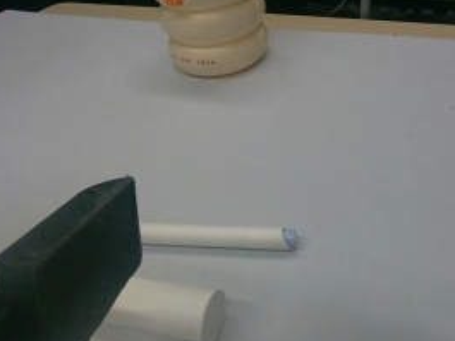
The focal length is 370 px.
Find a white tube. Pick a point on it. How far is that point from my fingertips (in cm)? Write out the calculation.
Where the fingertips would meet: at (301, 190), depth ≈ 11.2 cm
White tube: at (177, 311), depth ≈ 16.6 cm
Forward = object depth - fingertip depth = 16.6 - 11.2 = 5.4 cm
Right of the fingertips ≈ -5.1 cm
Down from the fingertips ≈ 5.7 cm
Straight-line distance = sqrt(forward^2 + right^2 + down^2) = sqrt(5.4^2 + (-5.1)^2 + 5.7^2) = 9.4 cm
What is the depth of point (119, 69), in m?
0.41
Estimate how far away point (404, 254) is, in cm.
20.3
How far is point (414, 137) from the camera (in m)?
0.27
